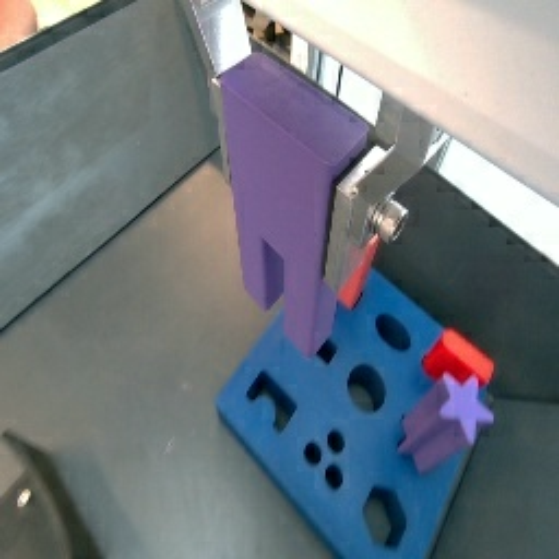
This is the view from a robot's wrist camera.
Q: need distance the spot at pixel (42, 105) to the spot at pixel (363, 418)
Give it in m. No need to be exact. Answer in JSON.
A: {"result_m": 0.52}
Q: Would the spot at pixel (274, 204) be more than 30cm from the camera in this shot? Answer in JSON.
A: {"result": false}
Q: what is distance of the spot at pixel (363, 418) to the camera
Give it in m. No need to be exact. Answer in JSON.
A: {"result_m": 0.37}
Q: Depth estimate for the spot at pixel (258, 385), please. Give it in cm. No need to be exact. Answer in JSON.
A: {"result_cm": 41}
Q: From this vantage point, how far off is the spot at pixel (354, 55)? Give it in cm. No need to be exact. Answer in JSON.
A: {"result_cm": 8}
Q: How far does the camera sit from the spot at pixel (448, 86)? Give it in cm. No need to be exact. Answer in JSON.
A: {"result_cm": 7}
